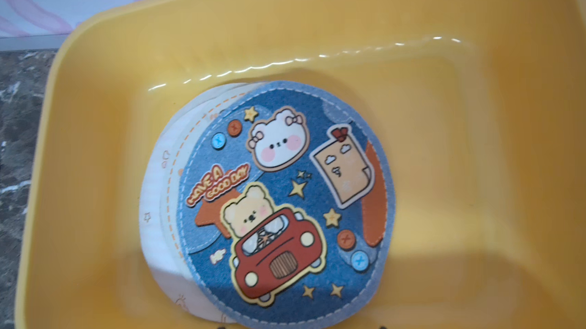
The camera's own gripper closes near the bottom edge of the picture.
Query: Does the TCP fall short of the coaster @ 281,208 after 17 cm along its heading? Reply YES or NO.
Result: NO
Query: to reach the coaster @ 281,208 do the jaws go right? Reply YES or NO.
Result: NO
